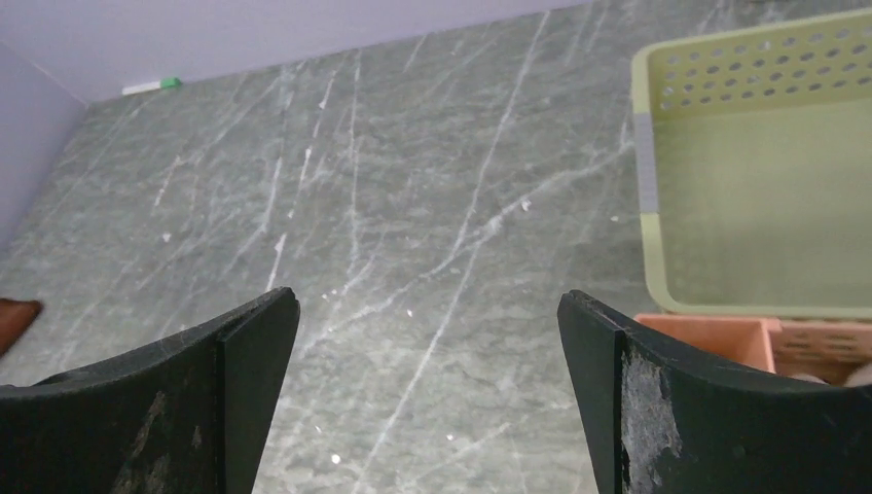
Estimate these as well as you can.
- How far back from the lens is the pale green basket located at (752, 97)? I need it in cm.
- about 35 cm
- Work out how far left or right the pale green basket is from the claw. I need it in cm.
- right: 25 cm
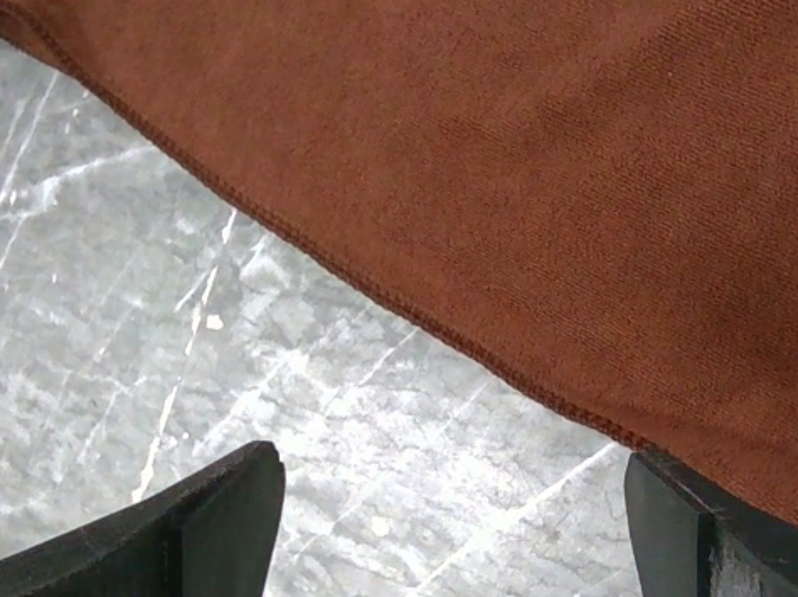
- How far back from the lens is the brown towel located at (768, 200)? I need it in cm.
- about 21 cm
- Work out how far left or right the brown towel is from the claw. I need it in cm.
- right: 9 cm
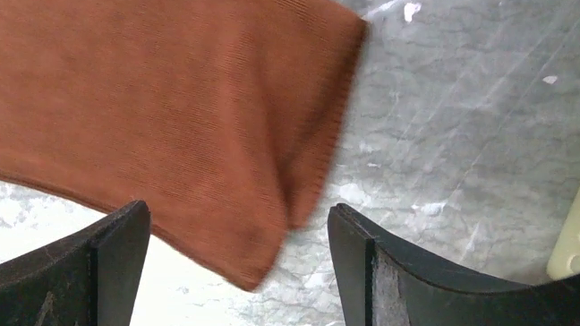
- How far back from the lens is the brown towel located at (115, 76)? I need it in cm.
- about 22 cm
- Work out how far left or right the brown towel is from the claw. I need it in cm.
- left: 7 cm
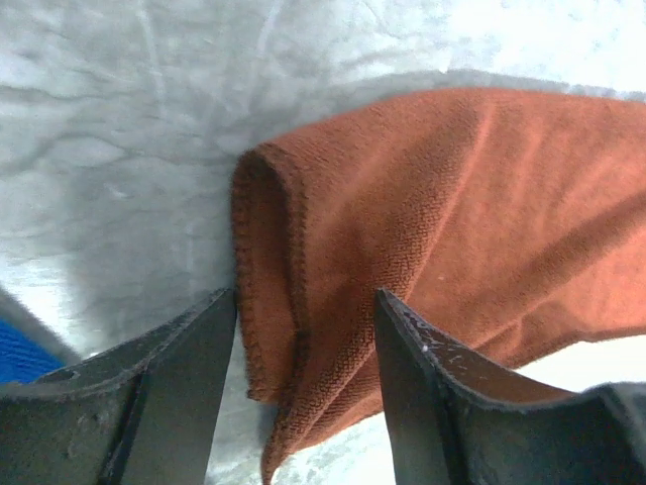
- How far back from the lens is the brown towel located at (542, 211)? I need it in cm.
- about 20 cm
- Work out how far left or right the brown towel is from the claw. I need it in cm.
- right: 11 cm
